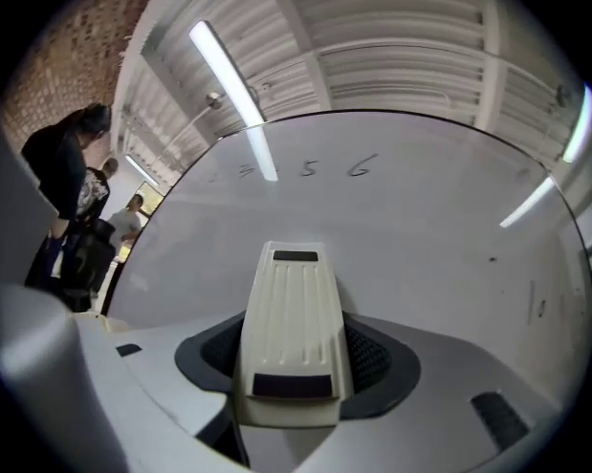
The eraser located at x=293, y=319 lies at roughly 74 mm from the camera.
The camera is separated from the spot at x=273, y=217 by 170 mm.
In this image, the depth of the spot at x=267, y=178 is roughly 217 mm.
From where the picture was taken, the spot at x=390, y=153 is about 175 mm away.
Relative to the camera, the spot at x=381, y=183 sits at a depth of 152 mm.
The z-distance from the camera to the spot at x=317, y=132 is 262 mm.
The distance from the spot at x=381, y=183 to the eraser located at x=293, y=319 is 169 mm.
